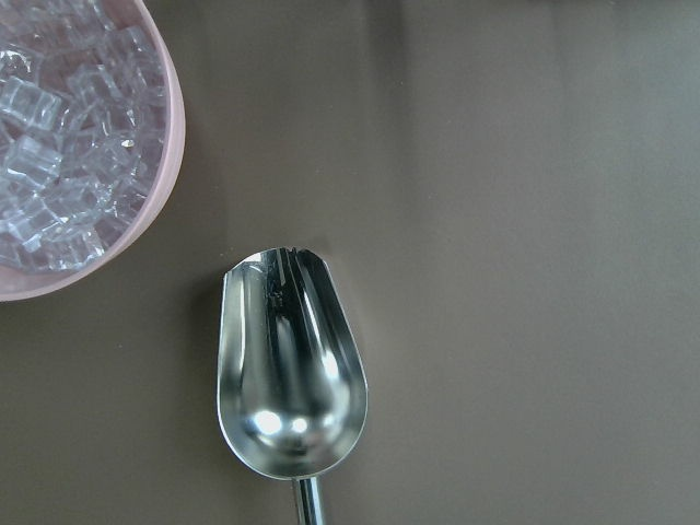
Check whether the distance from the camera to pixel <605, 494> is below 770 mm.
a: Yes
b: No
a
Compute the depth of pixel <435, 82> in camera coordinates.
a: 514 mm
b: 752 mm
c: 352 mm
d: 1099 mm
c
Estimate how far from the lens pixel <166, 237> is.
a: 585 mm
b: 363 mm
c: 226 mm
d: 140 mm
b
